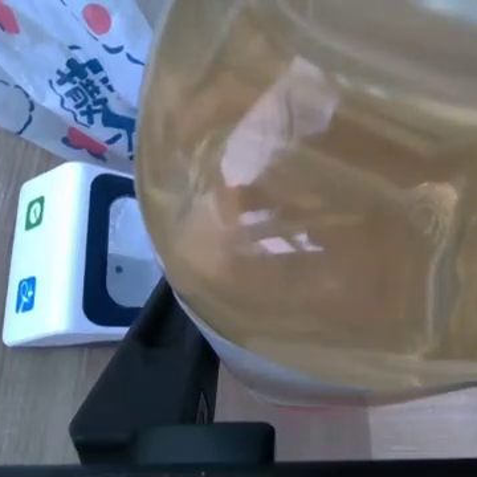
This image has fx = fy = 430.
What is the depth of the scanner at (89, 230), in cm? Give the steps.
True size ≈ 9.4 cm
Edges: (75, 345), (97, 166)
Apparent size = √((97 - 75)² + (345 - 166)²) = 180 px
Depth = focal length × true size / apparent size = 430 × 9.4 / 180 = 22.5 cm
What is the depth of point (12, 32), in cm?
22.9
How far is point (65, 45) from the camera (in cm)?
22.8
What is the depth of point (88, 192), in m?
0.224
